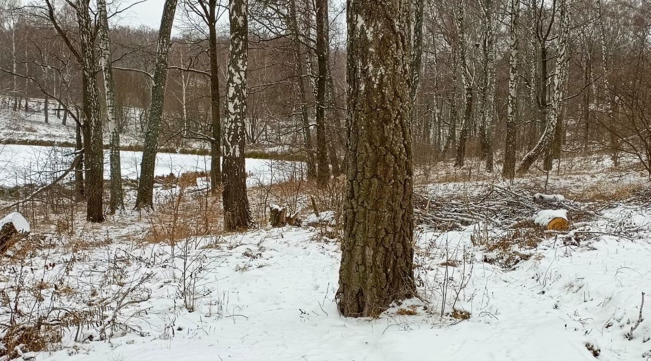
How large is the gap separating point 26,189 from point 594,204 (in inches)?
605

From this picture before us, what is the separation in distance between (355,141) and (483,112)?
43.8ft

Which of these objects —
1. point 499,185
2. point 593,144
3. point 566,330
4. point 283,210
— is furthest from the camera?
point 593,144

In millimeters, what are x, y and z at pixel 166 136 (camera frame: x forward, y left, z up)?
(14125, 6178, 1716)

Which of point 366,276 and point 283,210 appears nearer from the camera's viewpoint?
point 366,276

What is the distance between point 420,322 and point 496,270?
5.42 feet

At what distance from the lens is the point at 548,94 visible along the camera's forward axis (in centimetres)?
2628

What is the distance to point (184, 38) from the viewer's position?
1641 cm

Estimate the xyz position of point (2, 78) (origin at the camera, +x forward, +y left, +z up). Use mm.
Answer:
(31578, 28025, 8824)

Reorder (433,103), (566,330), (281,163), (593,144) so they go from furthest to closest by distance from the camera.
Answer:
1. (433,103)
2. (593,144)
3. (281,163)
4. (566,330)

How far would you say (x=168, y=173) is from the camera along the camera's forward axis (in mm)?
18562

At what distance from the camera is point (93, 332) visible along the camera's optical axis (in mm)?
2674

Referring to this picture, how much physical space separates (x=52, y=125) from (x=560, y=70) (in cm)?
3778

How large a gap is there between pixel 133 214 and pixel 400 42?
992cm

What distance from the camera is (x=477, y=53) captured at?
1894 centimetres

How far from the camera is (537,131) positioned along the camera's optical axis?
87.9ft

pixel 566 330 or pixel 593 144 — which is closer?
pixel 566 330

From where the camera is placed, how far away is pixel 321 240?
5605 millimetres

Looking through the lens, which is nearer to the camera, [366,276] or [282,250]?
[366,276]

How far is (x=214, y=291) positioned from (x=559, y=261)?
3.61 metres

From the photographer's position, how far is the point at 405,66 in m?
2.82

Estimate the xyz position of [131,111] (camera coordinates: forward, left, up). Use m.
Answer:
(39.44, 21.01, 7.49)

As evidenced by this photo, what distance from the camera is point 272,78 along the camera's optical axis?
88.3 ft
